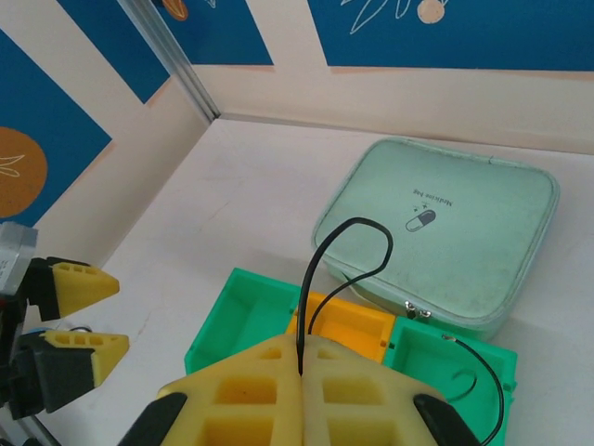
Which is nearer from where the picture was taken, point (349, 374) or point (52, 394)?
point (349, 374)

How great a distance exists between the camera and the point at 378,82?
621mm

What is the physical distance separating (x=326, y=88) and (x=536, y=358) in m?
0.545

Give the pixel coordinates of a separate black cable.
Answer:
(357,220)

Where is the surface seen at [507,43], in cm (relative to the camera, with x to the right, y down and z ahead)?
(27.3, -23.2, 46.5)

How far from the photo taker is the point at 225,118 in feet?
3.074

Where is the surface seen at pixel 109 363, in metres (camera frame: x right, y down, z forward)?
(-0.148, 0.112, 0.287)

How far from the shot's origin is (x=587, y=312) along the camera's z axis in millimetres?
415

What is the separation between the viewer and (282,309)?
1.801ft

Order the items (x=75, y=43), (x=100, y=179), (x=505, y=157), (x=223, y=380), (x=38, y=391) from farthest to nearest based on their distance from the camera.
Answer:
(x=100, y=179), (x=75, y=43), (x=505, y=157), (x=38, y=391), (x=223, y=380)

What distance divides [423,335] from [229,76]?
2.224 feet

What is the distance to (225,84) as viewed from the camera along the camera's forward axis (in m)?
0.845

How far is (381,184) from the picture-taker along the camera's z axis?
50.6cm

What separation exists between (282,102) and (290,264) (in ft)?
1.266

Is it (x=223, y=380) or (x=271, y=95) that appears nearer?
(x=223, y=380)

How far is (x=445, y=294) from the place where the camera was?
0.396 metres

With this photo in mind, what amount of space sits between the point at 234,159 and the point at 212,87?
217 millimetres

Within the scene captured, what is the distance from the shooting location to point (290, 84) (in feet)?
2.410
